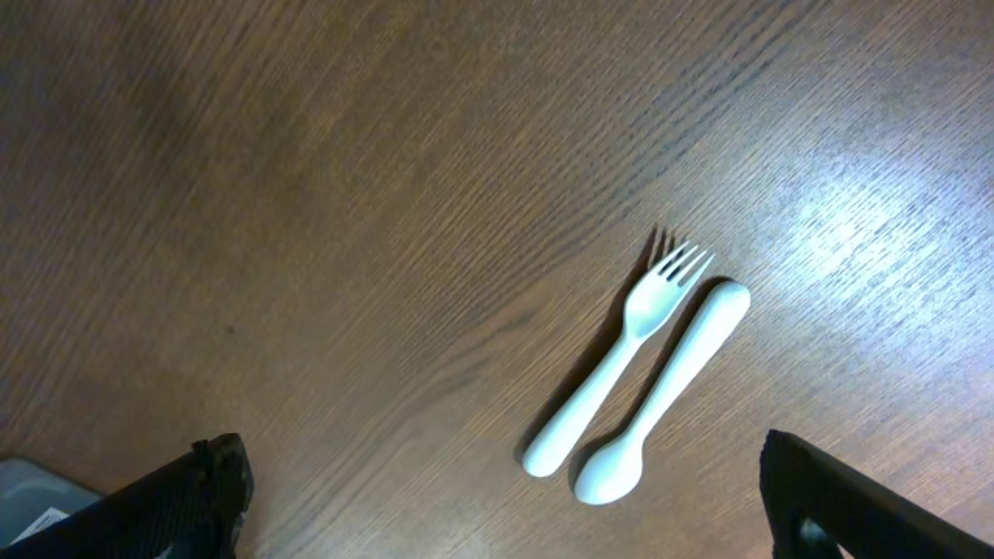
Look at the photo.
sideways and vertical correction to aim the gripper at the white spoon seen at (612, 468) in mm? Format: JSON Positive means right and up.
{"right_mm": 69, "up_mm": -150}

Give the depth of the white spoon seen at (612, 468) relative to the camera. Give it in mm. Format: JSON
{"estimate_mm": 291}

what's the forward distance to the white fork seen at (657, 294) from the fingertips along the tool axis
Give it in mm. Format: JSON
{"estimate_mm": 157}

